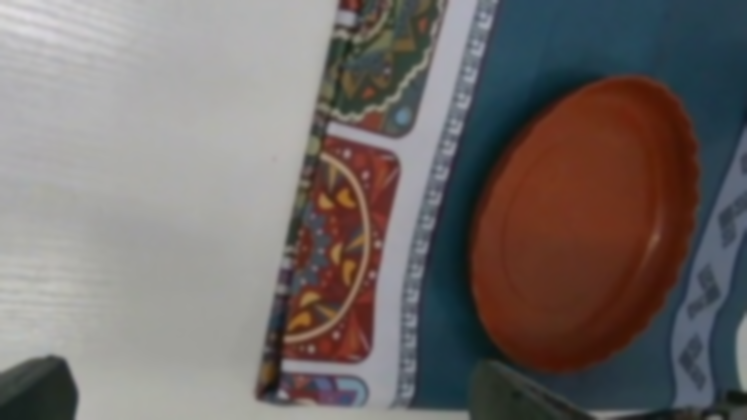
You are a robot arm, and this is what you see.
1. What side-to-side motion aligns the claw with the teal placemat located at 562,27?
5.7 inches right
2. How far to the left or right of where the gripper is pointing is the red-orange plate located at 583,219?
7.0 inches right
